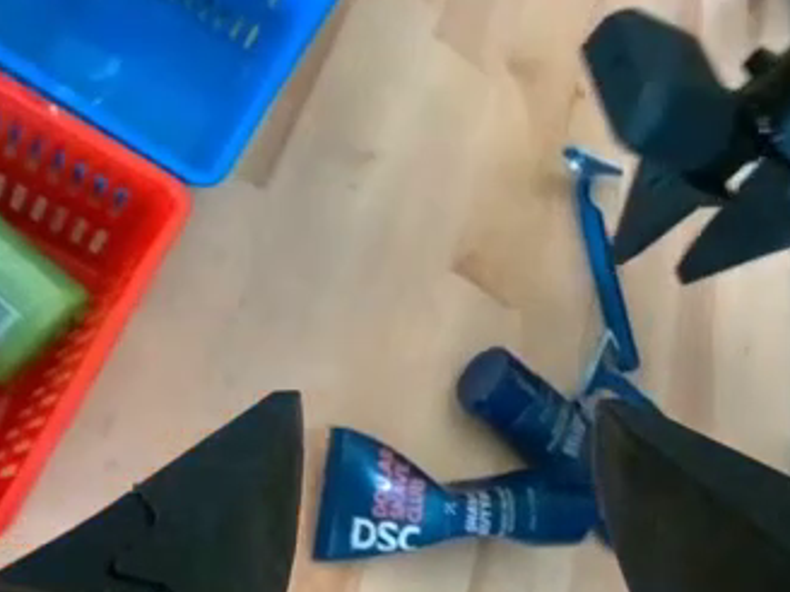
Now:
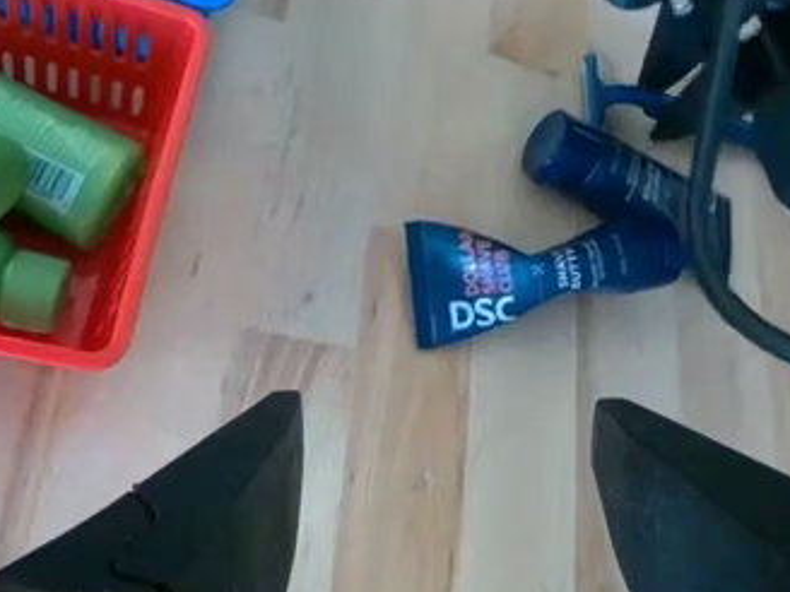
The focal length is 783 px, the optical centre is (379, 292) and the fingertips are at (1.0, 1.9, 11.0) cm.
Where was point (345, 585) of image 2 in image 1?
out of view
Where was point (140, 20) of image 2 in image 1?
[123, 172]
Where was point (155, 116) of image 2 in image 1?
[111, 262]
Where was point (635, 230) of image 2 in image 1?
[550, 488]
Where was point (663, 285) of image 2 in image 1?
[566, 545]
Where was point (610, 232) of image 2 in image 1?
[526, 484]
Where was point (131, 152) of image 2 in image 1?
[75, 299]
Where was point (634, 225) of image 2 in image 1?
[550, 482]
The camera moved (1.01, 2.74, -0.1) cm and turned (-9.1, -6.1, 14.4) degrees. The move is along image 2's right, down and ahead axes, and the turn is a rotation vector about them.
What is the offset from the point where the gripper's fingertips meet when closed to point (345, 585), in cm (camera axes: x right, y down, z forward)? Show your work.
Match in image 1: out of view, so can't triangulate
Estimated depth ≈ 24.6 cm
Right of the camera = (x - centre x) · depth / focal length = (345 - 379) · 24.6 / 783 = -1.1 cm
Down from the camera = (y - centre y) · depth / focal length = (585 - 292) · 24.6 / 783 = 9.2 cm
Offset = (right, down, depth) - fingertips = (-1.1, 9.2, 24.6) - (1.0, 1.9, 11.0) = (-2.1, 7.3, 13.6) cm
Between the fingers? no
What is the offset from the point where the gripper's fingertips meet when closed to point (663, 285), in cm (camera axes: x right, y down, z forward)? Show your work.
Match in image 1: (566, 545)
Lens distortion: small
Without the rotation = (566, 545) rotated by (9.1, 6.1, -14.4) degrees = (691, 357)
Parallax in y = 357 - 285 = 72 px
Pixels from centre = 357 - 292 = 65 px
Depth = (focal length · move down - pixels from centre · move ahead) / parallax = (783 · 2.74 - 65 · (-0.1)) / 72 = (2145.42 - (-6.5)) / 72 = 2151.92 / 72 = 29.9 cm
Right of the camera = (x - centre x) · depth / focal length = (663 - 379) · 29.9 / 783 = 10.8 cm
Down from the camera = (y - centre y) · depth / focal length = (285 - 292) · 29.9 / 783 = -0.3 cm
Offset = (right, down, depth) - fingertips = (10.8, -0.3, 29.9) - (1.0, 1.9, 11.0) = (9.8, -2.2, 18.9) cm
Between the fingers? no
